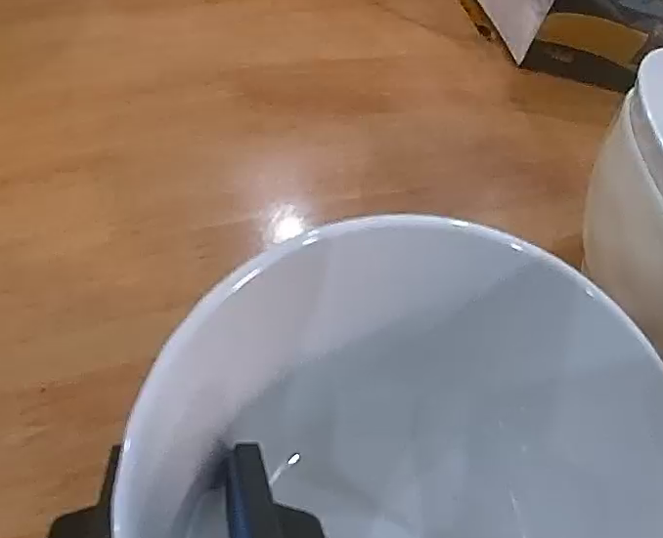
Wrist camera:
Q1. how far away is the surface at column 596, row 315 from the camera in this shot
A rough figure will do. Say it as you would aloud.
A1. thirteen centimetres

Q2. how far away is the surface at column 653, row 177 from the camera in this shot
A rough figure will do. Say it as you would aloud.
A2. sixteen centimetres

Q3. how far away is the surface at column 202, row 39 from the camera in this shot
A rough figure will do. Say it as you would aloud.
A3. twenty-five centimetres

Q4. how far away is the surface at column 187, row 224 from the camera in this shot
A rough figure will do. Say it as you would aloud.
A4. nineteen centimetres

